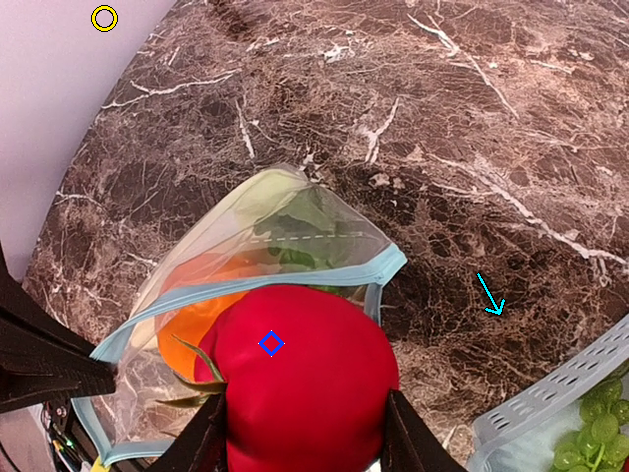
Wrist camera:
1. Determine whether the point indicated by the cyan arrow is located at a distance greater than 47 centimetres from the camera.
No
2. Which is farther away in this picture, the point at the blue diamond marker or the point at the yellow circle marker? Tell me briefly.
The point at the yellow circle marker is more distant.
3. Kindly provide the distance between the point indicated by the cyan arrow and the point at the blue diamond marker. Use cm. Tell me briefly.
Roughly 18 centimetres in a straight line.
